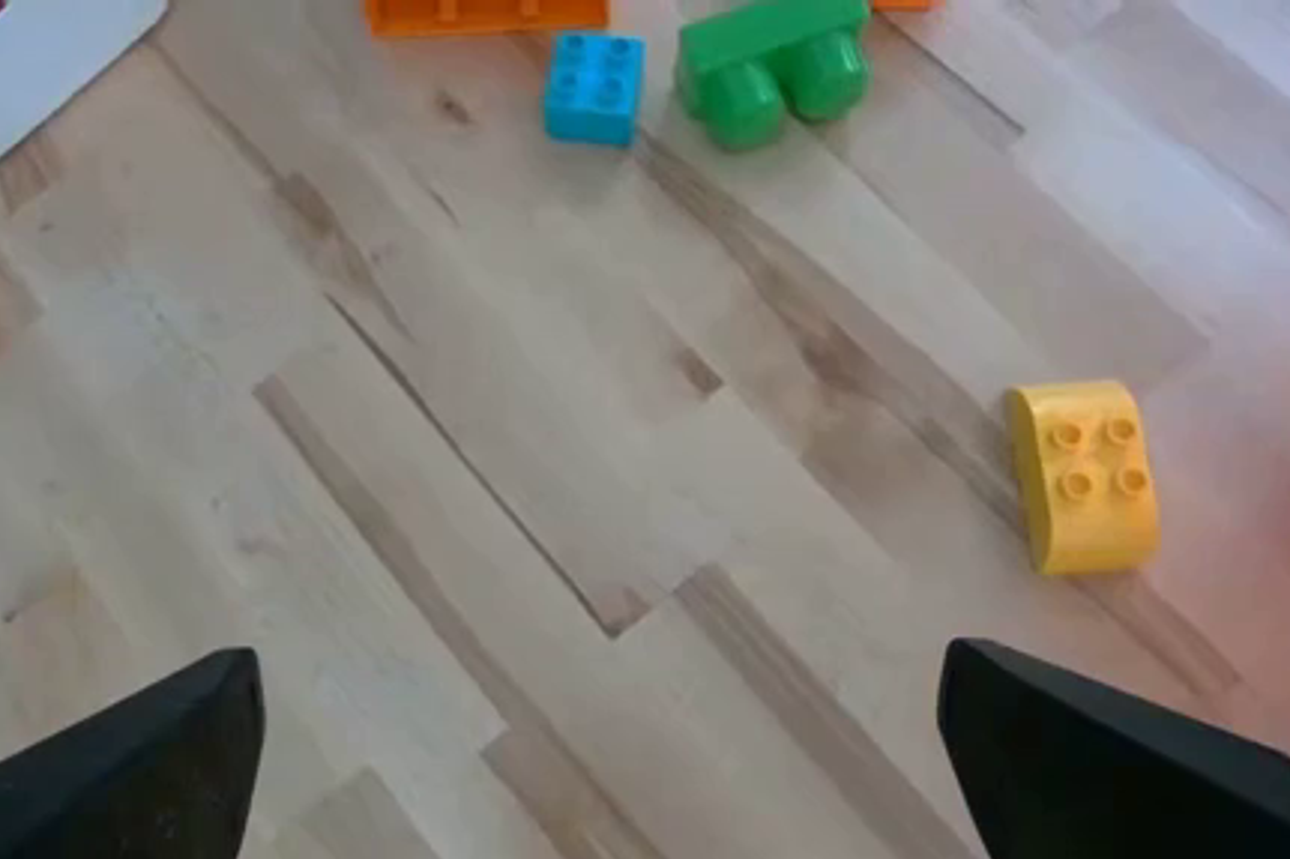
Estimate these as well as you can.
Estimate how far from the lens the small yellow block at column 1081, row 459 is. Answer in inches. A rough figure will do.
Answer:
around 12 in
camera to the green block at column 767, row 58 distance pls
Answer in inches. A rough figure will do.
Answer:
around 13 in
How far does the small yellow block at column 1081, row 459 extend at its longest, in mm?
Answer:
around 59 mm
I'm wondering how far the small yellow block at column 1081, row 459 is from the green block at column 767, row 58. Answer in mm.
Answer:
around 171 mm
